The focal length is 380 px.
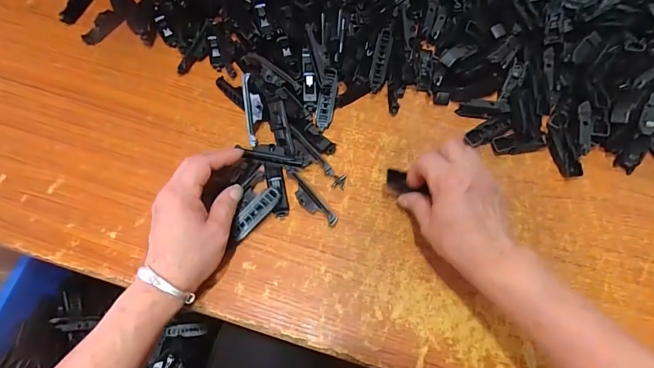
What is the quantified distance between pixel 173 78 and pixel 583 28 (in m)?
0.514

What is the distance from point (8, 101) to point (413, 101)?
1.581 ft

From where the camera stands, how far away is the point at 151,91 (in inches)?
18.53

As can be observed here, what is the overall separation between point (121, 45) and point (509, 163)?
51.1 cm

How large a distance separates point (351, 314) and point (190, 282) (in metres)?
0.152

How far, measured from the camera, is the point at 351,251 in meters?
0.399

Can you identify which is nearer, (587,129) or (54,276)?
(587,129)

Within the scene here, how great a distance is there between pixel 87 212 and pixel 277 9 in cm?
31.7

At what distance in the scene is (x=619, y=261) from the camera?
0.403 metres

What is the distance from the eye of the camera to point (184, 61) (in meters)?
0.481

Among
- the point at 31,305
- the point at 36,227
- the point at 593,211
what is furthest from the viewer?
the point at 31,305

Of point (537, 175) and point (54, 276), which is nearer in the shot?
point (537, 175)

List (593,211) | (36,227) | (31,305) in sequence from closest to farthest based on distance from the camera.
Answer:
1. (36,227)
2. (593,211)
3. (31,305)

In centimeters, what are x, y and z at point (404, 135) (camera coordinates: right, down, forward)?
(9.4, -5.8, 46.2)

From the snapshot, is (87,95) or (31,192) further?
(87,95)

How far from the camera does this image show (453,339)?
0.363 metres

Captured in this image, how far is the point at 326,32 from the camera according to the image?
1.530 ft

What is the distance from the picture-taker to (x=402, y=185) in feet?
1.302

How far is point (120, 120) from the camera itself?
45.3 cm

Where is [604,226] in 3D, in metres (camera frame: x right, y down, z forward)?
(0.305, 0.046, 0.421)

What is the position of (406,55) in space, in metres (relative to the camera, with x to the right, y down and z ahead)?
(0.100, -0.162, 0.482)

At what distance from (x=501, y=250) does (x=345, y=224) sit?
15.6 cm

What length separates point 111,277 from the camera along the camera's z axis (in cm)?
37.6
